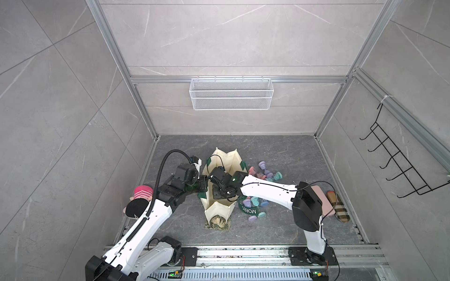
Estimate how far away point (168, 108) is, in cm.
110.1
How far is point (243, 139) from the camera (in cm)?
121.3
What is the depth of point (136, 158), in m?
1.024
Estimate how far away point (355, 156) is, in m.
0.928
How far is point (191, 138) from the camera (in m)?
1.221
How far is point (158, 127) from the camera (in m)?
1.223
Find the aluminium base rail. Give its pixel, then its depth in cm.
(207, 262), 74.3 cm
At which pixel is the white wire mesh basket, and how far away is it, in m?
(259, 94), 0.911 m
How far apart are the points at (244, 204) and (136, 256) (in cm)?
55.3
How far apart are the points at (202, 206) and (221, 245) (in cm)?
26.4
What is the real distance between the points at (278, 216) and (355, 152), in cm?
55.0
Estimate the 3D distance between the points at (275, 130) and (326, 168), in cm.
41.4
